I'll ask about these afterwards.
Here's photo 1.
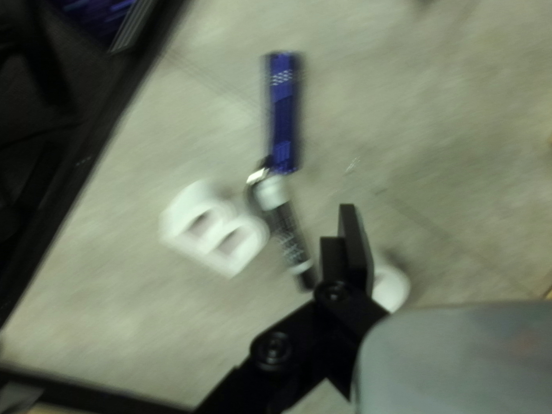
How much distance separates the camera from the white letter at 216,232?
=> about 12.1 in
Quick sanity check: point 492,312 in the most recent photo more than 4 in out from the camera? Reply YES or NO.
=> NO
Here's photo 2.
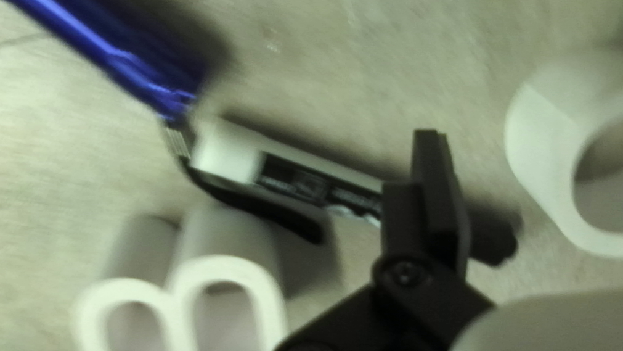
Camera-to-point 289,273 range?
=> about 10.1 in
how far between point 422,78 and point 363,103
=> about 0.9 in
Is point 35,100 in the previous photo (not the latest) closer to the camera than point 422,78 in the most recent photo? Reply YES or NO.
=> NO
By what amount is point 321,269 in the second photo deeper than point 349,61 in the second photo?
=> about 1.3 in
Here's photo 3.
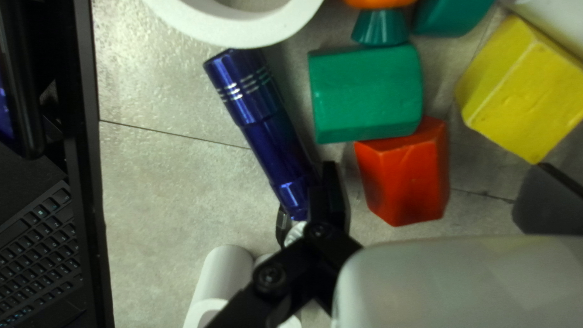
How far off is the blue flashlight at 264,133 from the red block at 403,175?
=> about 2.4 in
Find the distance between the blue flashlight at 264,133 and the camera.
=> about 5.6 in
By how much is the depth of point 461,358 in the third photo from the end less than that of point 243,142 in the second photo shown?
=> 5.8 in
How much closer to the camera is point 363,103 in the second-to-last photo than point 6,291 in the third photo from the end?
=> 4.3 in
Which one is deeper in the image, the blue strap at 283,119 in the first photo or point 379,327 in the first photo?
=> the blue strap at 283,119 in the first photo
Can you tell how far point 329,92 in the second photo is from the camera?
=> about 8.9 in
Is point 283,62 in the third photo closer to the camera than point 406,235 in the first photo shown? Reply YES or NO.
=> YES
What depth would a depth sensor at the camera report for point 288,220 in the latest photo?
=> about 7.4 in
